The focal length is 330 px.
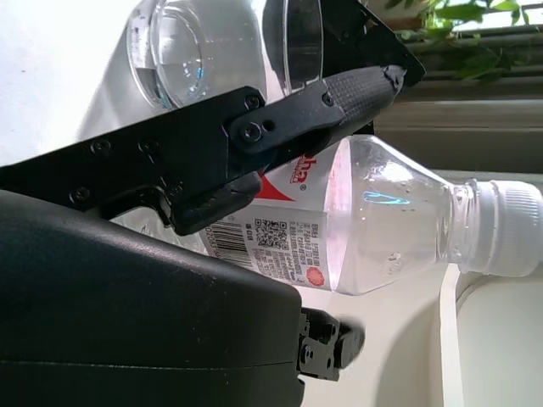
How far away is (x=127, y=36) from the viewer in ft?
0.501

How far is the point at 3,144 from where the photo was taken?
0.111 meters

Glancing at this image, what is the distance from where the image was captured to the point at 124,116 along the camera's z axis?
158 mm

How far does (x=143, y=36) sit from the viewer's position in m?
0.156

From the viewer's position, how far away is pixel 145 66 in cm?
16.0
